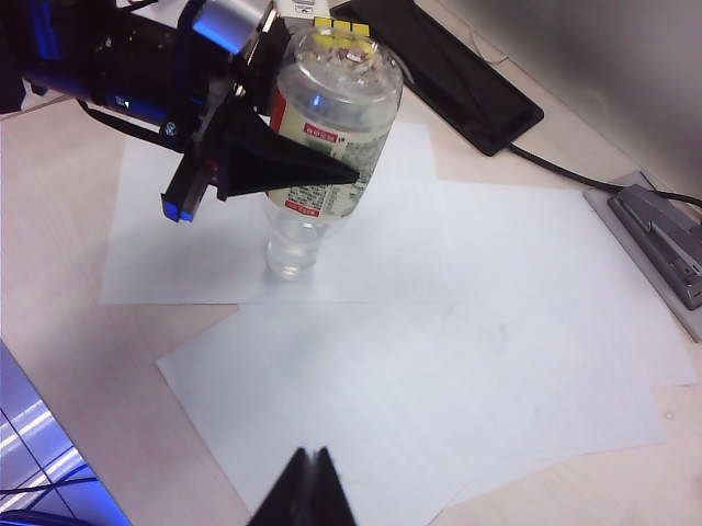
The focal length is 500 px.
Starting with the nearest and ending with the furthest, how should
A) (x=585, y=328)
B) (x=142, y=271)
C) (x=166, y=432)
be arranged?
(x=166, y=432) < (x=142, y=271) < (x=585, y=328)

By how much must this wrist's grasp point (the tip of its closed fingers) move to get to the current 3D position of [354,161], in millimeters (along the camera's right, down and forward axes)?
(7, -97, 203)

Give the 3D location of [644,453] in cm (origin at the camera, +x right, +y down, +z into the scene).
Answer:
(23.6, 15.8, 41.2)

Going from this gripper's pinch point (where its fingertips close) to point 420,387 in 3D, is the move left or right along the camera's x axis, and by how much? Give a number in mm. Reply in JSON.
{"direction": "right", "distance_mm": 60}

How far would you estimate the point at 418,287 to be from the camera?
1.463ft

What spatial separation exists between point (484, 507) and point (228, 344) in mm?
227

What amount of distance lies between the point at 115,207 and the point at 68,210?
0.118ft

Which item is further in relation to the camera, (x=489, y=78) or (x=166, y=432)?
(x=489, y=78)

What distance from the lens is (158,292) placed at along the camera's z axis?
0.399m

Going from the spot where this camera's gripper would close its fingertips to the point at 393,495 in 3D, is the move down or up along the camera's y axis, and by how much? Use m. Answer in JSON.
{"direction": "down", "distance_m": 0.132}

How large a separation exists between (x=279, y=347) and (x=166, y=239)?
135mm

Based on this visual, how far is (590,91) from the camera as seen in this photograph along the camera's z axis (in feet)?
1.891

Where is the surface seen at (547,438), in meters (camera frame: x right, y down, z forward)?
(0.153, 0.143, 0.402)

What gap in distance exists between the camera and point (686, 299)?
0.488 m

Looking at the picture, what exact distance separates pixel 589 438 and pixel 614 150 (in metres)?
0.341

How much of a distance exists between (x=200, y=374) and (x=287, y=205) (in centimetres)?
14.7

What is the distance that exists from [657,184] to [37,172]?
0.625 meters

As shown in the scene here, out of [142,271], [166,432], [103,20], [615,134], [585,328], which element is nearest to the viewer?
[103,20]

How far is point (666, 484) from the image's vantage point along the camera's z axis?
403mm

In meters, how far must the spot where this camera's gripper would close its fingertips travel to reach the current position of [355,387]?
0.303

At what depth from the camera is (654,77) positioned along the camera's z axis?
51.7 centimetres

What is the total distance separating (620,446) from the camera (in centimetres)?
41.1

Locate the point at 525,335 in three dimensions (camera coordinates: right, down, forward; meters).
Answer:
(0.149, 0.066, 0.443)

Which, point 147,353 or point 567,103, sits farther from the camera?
point 567,103

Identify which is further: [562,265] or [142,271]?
[562,265]

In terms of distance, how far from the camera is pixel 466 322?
1.437 ft

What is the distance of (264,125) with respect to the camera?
278 millimetres
